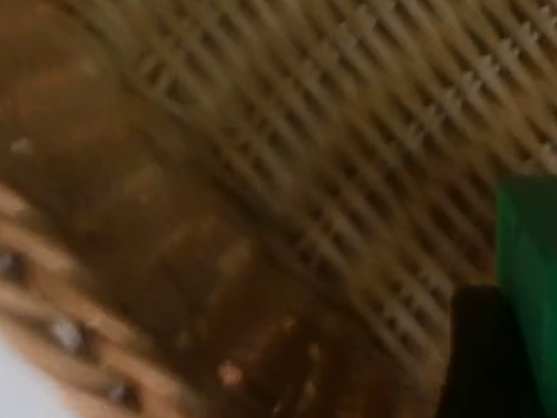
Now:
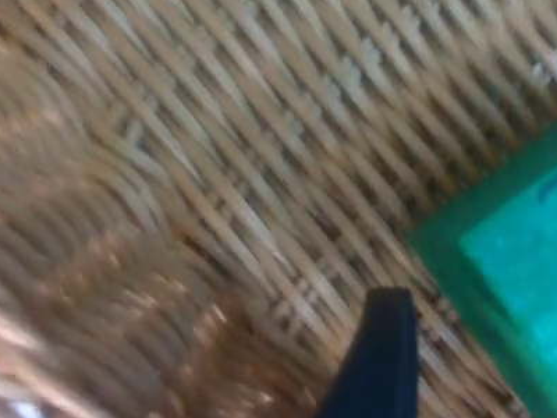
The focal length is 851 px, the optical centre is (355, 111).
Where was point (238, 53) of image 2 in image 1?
[258, 7]
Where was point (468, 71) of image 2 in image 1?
[475, 18]
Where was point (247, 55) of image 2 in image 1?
[266, 8]
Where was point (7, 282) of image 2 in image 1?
[50, 214]
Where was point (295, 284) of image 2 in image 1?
[316, 219]
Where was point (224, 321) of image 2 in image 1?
[251, 252]
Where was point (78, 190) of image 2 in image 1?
[114, 135]
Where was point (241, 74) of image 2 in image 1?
[261, 26]
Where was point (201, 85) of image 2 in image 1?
[224, 37]
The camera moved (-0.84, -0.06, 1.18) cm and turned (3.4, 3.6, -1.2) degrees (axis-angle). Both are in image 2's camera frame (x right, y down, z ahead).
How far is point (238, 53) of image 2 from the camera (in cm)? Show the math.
Match in image 1: (258, 7)
Lens distortion: small
Corrected for the turn = (258, 7) rotated by (-3.4, -3.6, 1.2) degrees = (206, 55)
Disparity in x = 206 − 238 = -32 px
Pixels from centre = 206 − 355 = -149 px
Depth = (focal length × move right − pixels from centre × move ahead) ÷ disparity = (851 × (-0.84) − (-149) × 1.18) ÷ (-32) = (-714.84 − (-175.82)) ÷ (-32) = -539.02 ÷ (-32) = 16.8 cm
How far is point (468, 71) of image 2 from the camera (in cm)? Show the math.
Match in image 1: (475, 18)
Lens distortion: small
Corrected for the turn = (475, 18) rotated by (-3.4, -3.6, 1.2) degrees = (422, 71)
Disparity in x = 422 − 468 = -46 px
Pixels from centre = 422 − 355 = 67 px
Depth = (focal length × move right − pixels from centre × move ahead) ÷ disparity = (851 × (-0.84) − 67 × 1.18) ÷ (-46) = (-714.84 − 79.06) ÷ (-46) = -793.9 ÷ (-46) = 17.3 cm
